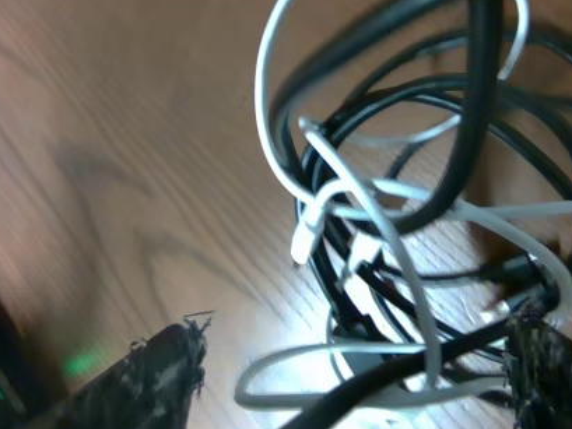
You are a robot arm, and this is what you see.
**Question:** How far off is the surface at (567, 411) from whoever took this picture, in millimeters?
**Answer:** The surface at (567, 411) sits about 68 millimeters away.

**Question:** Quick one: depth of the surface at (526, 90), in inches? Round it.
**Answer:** 7 inches or so.

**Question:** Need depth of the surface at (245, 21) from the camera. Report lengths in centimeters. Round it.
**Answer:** About 26 centimeters.

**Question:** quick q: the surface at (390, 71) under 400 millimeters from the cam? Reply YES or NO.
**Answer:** YES

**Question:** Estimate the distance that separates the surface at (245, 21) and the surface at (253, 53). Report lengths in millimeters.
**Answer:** Roughly 20 millimeters.

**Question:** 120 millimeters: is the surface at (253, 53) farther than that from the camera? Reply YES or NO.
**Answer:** YES

